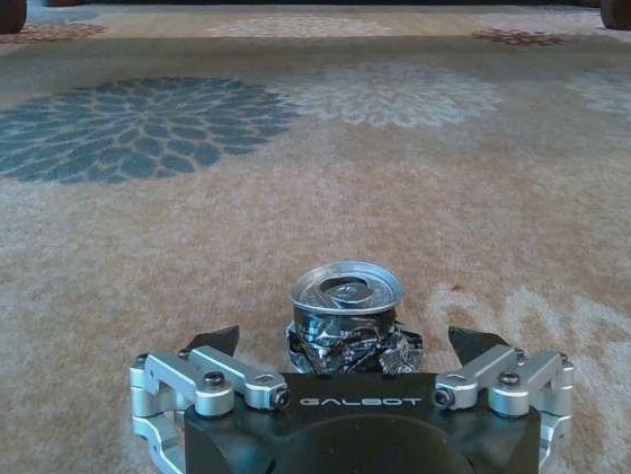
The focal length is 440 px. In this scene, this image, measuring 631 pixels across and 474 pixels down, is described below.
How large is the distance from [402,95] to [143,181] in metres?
0.388

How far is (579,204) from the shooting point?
1.215 ft

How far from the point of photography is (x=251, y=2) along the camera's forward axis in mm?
1511

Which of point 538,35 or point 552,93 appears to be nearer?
point 552,93

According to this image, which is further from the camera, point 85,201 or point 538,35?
point 538,35

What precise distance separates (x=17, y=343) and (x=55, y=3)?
5.265 ft

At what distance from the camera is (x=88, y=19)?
4.039 ft

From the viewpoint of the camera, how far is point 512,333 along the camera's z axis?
0.819ft

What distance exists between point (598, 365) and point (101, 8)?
5.416 ft

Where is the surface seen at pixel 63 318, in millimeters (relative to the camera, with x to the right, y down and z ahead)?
(-149, 48, 264)

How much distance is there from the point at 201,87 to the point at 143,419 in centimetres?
59.3

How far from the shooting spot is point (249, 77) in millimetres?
714

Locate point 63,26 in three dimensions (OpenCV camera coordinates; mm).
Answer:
(-643, -538, 1132)

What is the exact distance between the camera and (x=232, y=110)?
1.901ft

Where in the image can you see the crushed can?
[346, 314]

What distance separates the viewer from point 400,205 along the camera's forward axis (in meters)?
0.371

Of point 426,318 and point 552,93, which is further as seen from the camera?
point 552,93

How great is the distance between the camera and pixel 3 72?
0.734 meters
